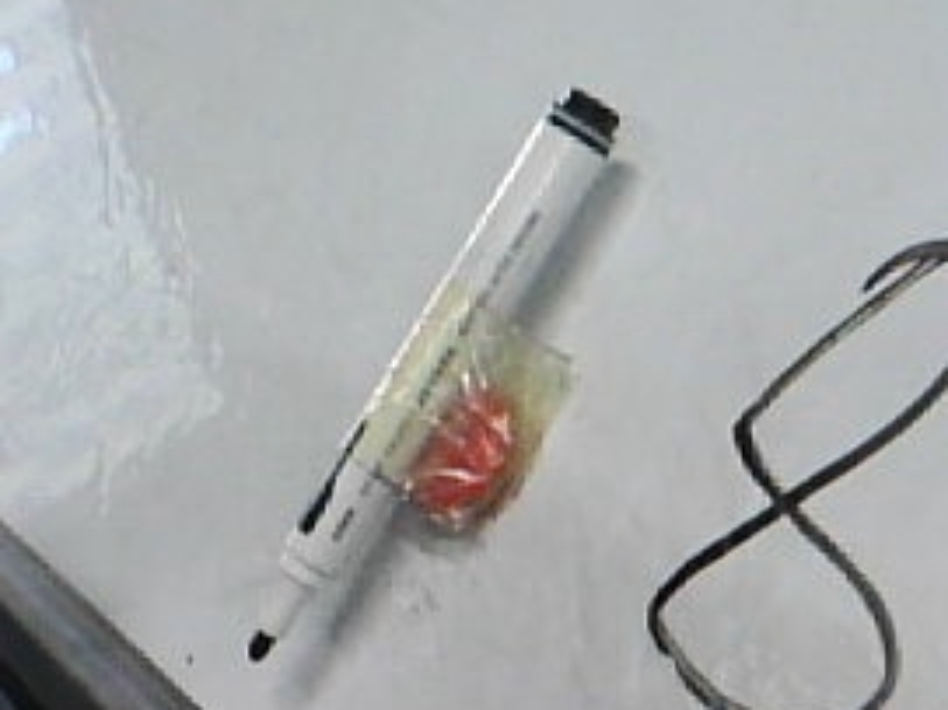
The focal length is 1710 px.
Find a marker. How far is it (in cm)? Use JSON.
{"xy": [564, 152], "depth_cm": 36.8}
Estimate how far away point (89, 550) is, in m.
0.502
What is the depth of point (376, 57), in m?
0.454
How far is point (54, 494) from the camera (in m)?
0.526
